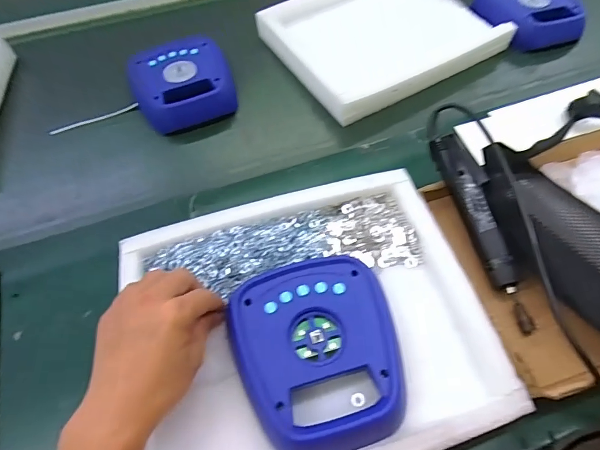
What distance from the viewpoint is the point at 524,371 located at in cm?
35.2

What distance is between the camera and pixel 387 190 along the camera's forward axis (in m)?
0.484

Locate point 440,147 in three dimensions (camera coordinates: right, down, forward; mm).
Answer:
(178, -98, 482)

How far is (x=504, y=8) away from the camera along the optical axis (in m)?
0.676

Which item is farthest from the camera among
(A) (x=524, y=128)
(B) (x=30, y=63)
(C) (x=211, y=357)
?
(B) (x=30, y=63)

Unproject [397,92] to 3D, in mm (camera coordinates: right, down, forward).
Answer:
(150, -206, 589)

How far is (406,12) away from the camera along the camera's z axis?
693 mm

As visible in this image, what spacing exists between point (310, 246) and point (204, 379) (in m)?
0.179

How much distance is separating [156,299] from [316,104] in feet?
1.416

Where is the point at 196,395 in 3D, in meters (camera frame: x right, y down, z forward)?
(-0.099, 0.163, 0.365)

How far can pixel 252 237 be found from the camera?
17.45 inches

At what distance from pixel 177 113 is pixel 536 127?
1.722 feet

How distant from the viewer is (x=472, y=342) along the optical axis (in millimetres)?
379

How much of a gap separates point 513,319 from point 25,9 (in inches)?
44.19

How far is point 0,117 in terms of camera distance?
24.28 inches

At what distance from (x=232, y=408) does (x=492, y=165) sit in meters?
0.405

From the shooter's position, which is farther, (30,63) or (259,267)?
(30,63)

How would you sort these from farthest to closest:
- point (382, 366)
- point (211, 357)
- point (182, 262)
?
point (182, 262), point (211, 357), point (382, 366)

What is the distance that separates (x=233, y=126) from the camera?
1.983 feet

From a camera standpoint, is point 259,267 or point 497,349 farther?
point 259,267

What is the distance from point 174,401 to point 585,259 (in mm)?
440

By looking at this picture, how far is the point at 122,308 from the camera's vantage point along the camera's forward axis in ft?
1.102

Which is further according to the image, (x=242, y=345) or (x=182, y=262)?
(x=182, y=262)
